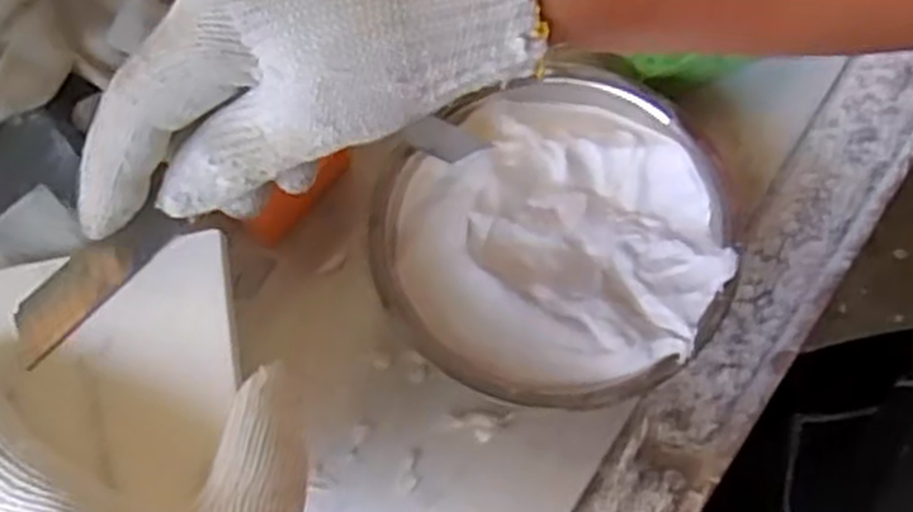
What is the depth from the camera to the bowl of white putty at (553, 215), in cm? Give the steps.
Edges: (367, 236), (730, 236)
Physical size across the line of sight ≈ 15.6 cm
Apparent size = 730 - 367 = 363 px
Focal length ≈ 940 px
Depth = focal length × physical size / apparent size = 940 × 15.6 / 363 = 40.4 cm
